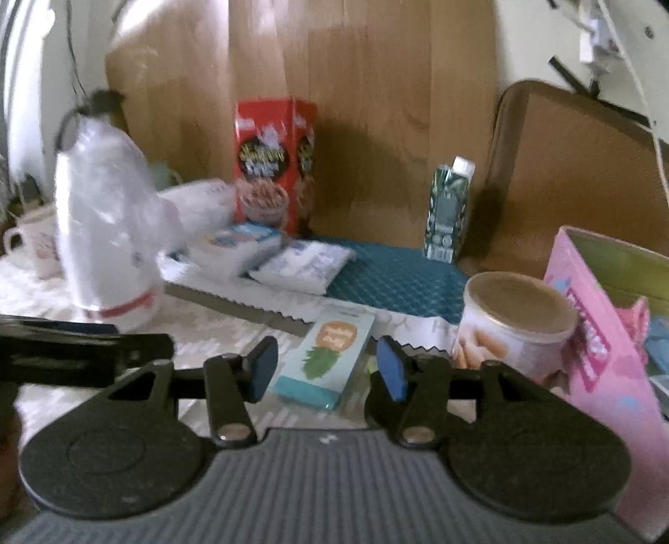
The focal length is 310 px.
1. Say which is more distant from the camera: point 118,302 or point 428,241.
Point 428,241
2. Say which is more distant from the camera: the small teal box at pixel 330,356 or point 261,119.
Point 261,119
3. Say which is more distant from the camera: point 321,359 or point 189,31.
Point 189,31
4. Camera distance of point 364,24? Measure in centimeters.
32.3 cm
5. What distance separates point 428,241 from the small teal box at pixel 330,356? Measure in centimeters.
23.4 cm
